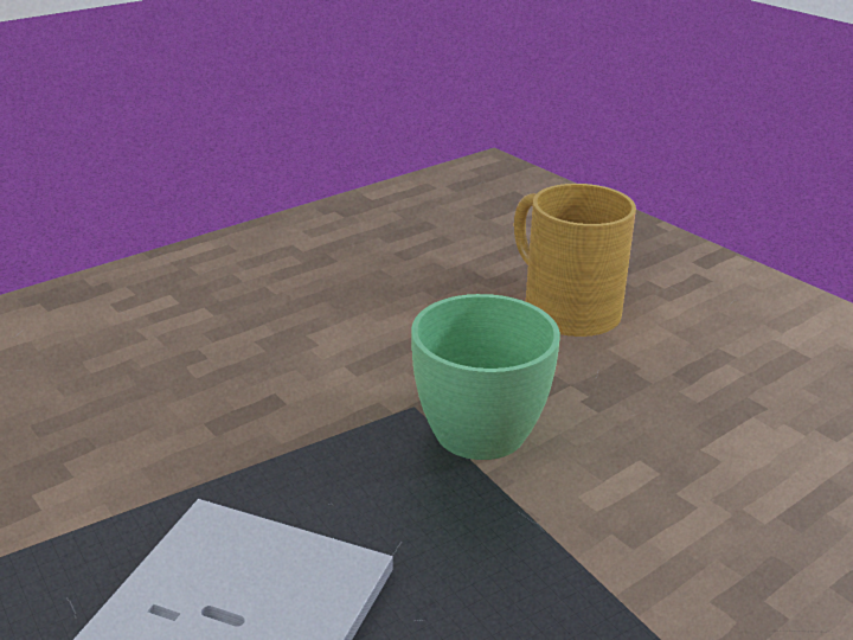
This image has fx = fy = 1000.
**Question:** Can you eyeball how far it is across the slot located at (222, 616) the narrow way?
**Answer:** 0.7cm

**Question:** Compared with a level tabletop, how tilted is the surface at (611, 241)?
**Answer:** 90°

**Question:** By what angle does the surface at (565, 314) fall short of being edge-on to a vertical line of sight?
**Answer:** 0°

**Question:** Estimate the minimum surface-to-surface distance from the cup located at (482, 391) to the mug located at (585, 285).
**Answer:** 9.5cm

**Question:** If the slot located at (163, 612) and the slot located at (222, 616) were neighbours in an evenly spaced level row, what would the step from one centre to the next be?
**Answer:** 3.1cm

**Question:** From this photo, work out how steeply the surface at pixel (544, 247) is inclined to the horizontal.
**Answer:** 90°

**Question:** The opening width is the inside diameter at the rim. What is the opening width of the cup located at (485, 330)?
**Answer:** 8.5cm

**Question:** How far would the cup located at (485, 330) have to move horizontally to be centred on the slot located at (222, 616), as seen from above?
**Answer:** 22.1cm

